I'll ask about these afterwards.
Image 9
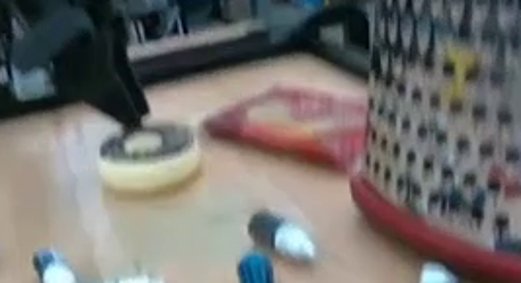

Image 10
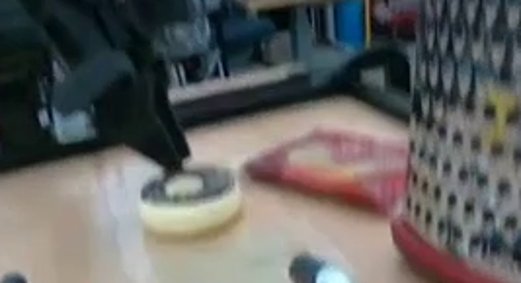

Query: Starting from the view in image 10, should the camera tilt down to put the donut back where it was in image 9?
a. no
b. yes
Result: b. yes
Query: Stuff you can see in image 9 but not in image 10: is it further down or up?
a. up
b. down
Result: b. down
